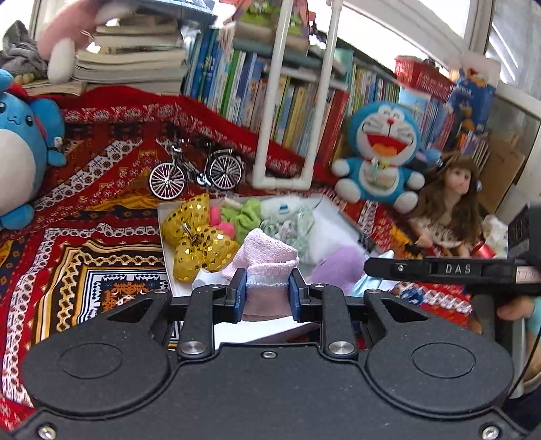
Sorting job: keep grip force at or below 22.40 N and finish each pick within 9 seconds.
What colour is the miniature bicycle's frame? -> Black.
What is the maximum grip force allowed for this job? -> The maximum grip force allowed is 22.40 N.
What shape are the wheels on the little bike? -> The wheels are round.
Need depth of the white tray @ (162, 234) from the camera. Reply in plain English. -> 311 millimetres.
Distance of the pale pink sock @ (267, 257) from the lens? Reply in plain English. -> It's about 148 millimetres away.
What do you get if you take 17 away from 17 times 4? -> You get 51, because 68 minus 17 is 51.
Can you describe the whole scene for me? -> A black gripper is holding a crumpled pale pink item over a white tray of soft, colourful things. The tray sits on a red patterned cloth, with plush toys, a doll and a small bicycle around it. Rows of books line the back, and another black gripper reaches in from the right.
What's the camera's distance to the doll @ (450, 206)? Reply in plain English. -> It's about 475 millimetres away.
